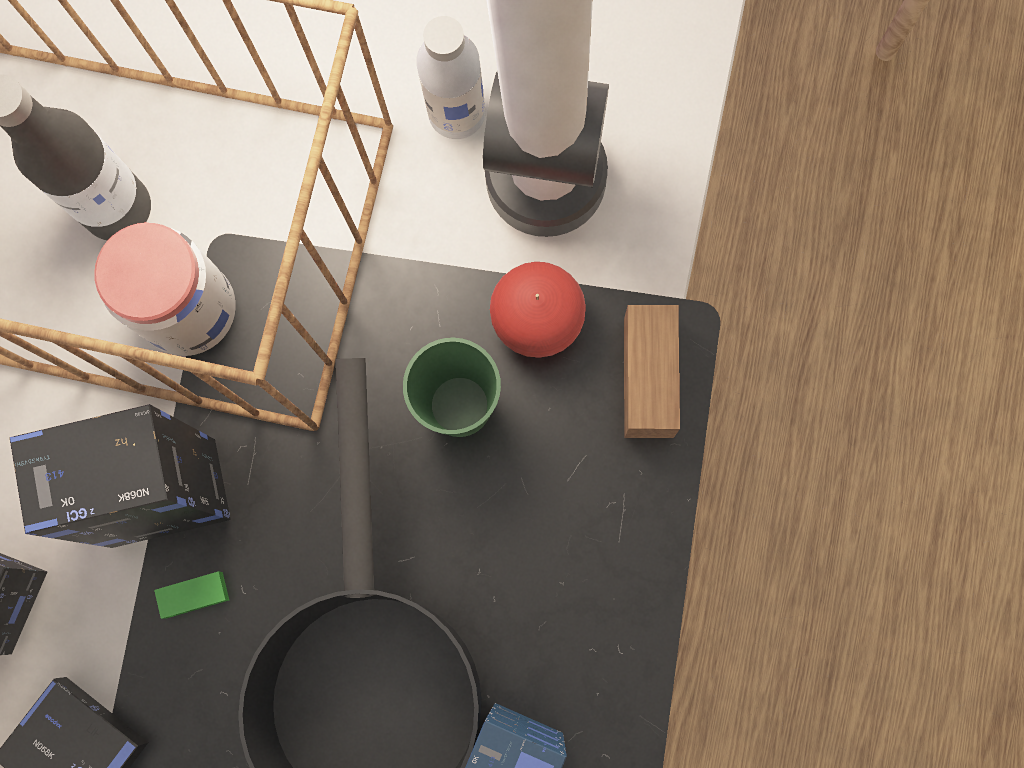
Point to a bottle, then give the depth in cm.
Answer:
(451, 79), 96.2 cm

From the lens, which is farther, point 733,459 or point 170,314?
point 733,459

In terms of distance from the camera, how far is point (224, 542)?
1013mm

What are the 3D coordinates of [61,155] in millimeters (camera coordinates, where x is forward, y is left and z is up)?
(906, 322, 163)

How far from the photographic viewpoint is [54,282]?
1.057 metres

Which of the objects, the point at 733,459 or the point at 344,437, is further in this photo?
the point at 733,459

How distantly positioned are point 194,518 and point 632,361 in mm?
355

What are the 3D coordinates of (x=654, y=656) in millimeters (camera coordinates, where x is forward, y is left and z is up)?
(988, -111, -213)

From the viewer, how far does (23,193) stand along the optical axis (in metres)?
1.071

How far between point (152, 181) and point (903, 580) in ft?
3.540

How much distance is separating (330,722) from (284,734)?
0.037 m

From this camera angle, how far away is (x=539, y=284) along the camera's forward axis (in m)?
0.974

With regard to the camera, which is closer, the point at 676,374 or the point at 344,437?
the point at 344,437

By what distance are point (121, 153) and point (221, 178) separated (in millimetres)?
89

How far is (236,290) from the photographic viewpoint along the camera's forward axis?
1051 millimetres

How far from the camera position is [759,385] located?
1.693 metres

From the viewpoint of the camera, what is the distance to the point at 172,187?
106.9 cm

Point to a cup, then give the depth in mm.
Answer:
(452,386), 1027 mm

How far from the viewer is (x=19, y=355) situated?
104.6cm
